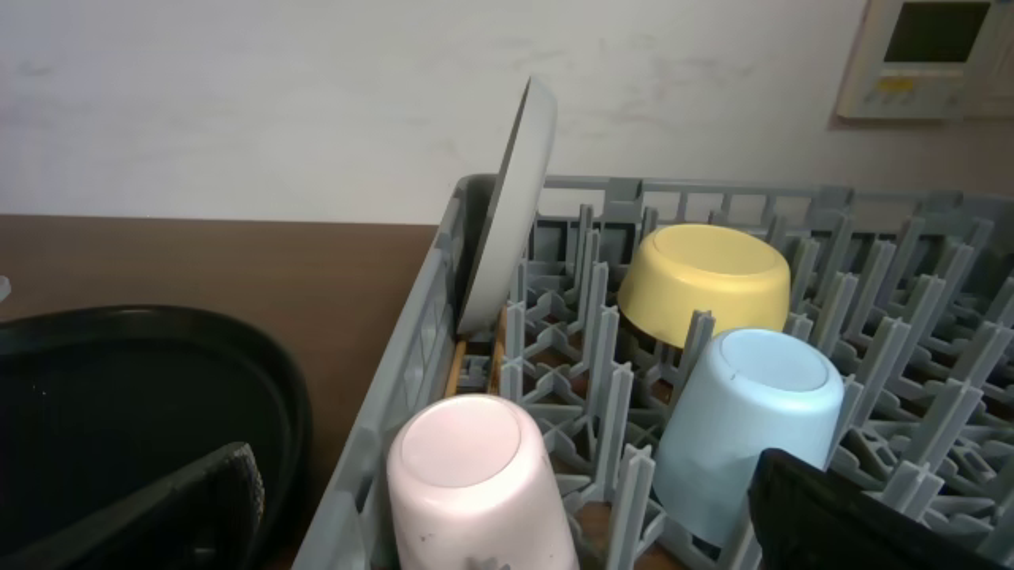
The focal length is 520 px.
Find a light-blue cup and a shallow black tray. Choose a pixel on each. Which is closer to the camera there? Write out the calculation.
Light-blue cup: pixel (758, 402), depth ≈ 20.6 cm
Shallow black tray: pixel (143, 385), depth ≈ 36.7 cm
Depths: 20.6 < 36.7
Closer: light-blue cup
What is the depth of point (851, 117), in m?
0.56
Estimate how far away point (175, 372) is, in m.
0.38
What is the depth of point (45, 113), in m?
0.58
